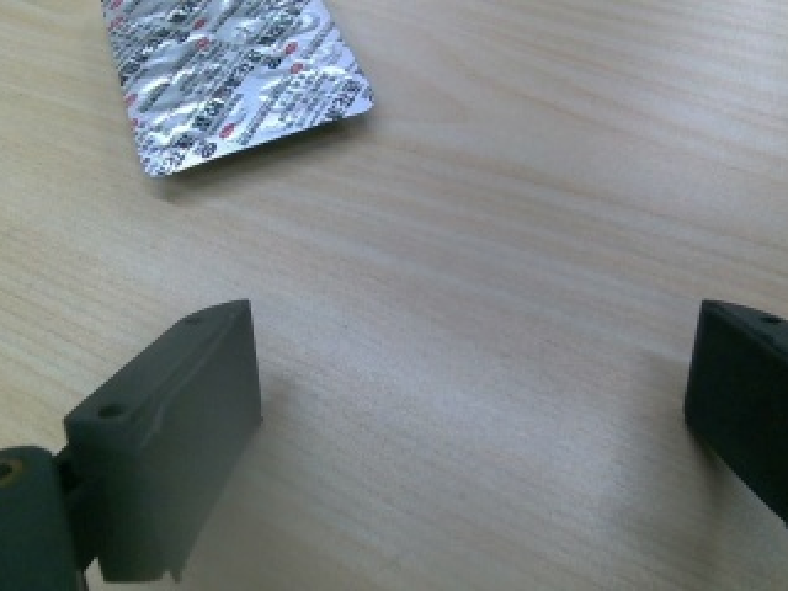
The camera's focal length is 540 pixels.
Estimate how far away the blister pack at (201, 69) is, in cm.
13.9
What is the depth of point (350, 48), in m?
0.16
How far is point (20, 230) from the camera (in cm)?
12.5
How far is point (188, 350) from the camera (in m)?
0.07
